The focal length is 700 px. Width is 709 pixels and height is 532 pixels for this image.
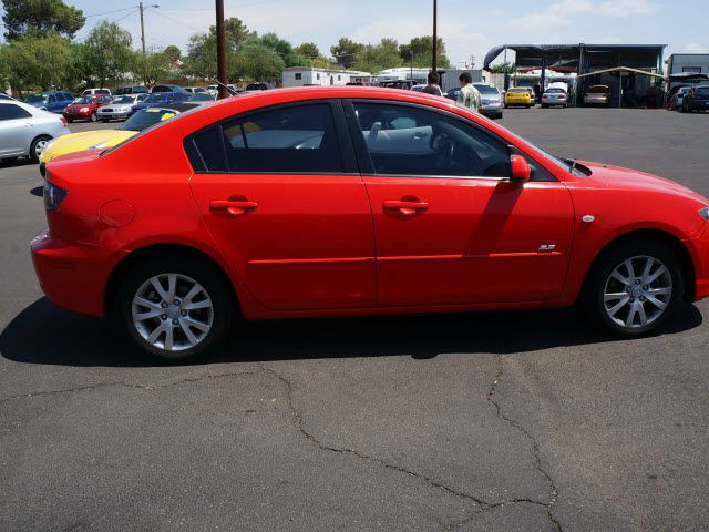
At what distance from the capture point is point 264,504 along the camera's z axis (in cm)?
298

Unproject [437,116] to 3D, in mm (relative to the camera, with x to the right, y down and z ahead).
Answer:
(532, -960, 4492)

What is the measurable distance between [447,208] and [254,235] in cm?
120

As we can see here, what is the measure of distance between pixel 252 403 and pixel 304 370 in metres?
0.53

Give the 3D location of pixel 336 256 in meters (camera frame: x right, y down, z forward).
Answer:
(-0.11, -0.06, 4.31)

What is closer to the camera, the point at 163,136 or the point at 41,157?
the point at 163,136

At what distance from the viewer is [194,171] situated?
4285mm

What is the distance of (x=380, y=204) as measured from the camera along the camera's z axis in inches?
168

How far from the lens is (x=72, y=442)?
3527mm

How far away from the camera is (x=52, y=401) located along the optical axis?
13.1ft

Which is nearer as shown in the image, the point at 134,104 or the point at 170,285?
the point at 170,285

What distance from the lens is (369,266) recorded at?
4348 millimetres

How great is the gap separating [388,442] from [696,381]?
1975 millimetres

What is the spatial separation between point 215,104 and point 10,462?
2.41 m

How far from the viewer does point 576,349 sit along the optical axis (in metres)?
4.65

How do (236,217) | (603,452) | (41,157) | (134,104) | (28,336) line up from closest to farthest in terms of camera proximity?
(603,452) < (236,217) < (28,336) < (41,157) < (134,104)

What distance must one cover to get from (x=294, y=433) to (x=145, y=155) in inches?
77.5

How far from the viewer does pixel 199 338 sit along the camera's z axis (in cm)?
441

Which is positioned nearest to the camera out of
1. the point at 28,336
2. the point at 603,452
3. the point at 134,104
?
the point at 603,452

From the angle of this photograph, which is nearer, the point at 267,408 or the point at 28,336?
the point at 267,408

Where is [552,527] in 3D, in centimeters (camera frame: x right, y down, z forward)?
(80, 106, 282)

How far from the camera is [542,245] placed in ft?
14.6

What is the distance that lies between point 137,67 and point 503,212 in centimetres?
6341
